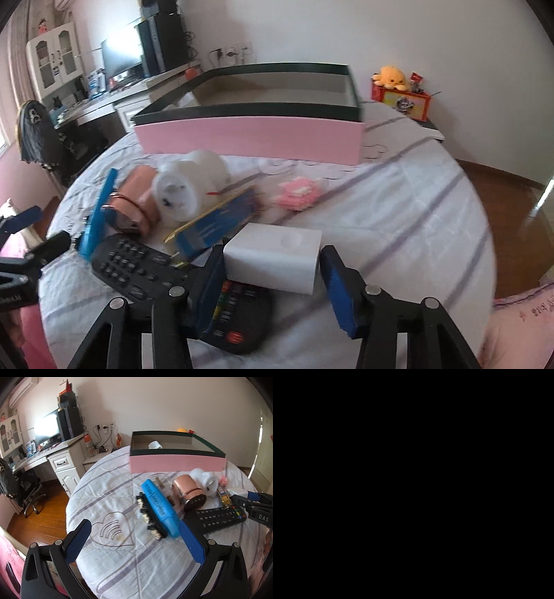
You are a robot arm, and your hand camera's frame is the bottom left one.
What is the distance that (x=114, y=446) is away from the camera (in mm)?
1290

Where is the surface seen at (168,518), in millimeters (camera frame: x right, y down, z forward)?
(46, 39, 131)

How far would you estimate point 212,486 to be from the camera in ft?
0.506

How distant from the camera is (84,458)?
1.065 m

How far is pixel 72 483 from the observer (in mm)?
1007

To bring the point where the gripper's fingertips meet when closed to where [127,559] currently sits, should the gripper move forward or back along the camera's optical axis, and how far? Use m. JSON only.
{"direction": "back", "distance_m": 0.021}

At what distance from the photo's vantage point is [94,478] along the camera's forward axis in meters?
0.248

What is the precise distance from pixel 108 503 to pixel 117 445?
118.6cm

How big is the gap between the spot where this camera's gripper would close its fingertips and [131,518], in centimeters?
2.8

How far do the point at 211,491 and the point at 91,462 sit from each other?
43.15 inches

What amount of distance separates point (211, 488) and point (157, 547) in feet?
0.458

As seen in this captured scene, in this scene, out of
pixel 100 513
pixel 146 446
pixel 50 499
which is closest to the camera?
pixel 100 513

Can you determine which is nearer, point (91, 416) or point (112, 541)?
point (112, 541)

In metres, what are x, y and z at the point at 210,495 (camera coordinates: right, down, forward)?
(0.144, 0.012, 0.161)

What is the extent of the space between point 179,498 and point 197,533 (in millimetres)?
86

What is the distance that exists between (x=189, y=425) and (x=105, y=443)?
1191mm

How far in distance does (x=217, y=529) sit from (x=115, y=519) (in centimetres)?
15.7

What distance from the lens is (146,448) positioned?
36.8 centimetres

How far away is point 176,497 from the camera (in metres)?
0.168

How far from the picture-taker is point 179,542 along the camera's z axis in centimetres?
11.8

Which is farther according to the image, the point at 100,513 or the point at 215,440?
the point at 215,440

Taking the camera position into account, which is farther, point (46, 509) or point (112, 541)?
point (46, 509)

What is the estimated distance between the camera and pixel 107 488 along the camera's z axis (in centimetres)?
21.6

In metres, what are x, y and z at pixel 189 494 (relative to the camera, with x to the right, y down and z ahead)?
(0.081, 0.007, 0.138)

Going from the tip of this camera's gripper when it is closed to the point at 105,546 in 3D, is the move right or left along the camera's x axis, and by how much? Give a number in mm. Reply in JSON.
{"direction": "left", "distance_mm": 39}

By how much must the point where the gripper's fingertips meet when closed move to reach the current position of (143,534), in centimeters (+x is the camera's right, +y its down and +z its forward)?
(1.3, 2.7, 0.5)

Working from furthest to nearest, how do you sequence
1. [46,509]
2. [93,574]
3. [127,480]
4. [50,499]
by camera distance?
1. [50,499]
2. [46,509]
3. [127,480]
4. [93,574]
